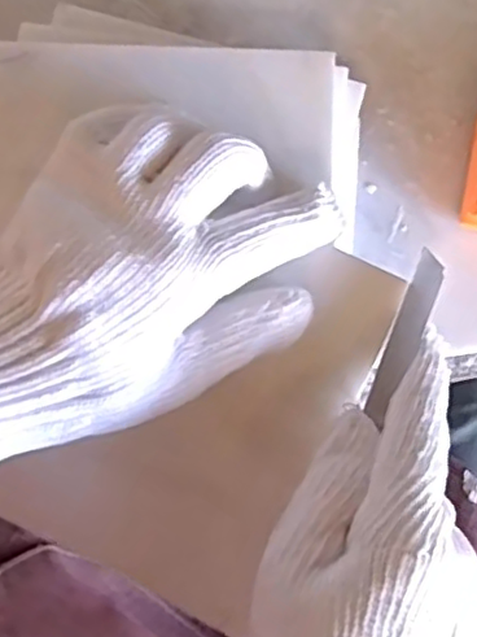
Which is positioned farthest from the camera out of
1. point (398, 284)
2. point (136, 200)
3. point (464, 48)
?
point (464, 48)

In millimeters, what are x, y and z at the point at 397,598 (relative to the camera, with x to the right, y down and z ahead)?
(49, 85, 235)

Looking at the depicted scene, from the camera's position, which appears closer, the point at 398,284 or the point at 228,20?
the point at 398,284

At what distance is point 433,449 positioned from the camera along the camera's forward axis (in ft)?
0.838

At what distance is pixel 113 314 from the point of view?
0.249 meters

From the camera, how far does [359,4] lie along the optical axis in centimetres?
34.9

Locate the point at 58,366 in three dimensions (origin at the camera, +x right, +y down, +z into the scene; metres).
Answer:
(-0.060, 0.015, 0.253)

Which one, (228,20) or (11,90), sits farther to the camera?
(228,20)

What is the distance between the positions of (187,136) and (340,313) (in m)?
0.096

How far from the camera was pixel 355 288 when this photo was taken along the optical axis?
297mm

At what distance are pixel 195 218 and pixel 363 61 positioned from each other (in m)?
0.151

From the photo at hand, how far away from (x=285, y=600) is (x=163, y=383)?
0.266 ft

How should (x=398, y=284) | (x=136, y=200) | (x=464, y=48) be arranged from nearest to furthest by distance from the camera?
(x=136, y=200) → (x=398, y=284) → (x=464, y=48)

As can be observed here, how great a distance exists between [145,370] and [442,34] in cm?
22.8

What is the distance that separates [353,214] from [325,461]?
4.88 inches

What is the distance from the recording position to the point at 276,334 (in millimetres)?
280

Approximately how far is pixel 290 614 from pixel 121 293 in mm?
117

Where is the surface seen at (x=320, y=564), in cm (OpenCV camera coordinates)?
(2.7, 7.9, 24.9)

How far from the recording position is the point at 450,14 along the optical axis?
347mm

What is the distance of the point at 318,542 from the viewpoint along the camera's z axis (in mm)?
252

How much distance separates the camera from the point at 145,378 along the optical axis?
0.261 meters

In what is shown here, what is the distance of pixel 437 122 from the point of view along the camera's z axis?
0.346 metres
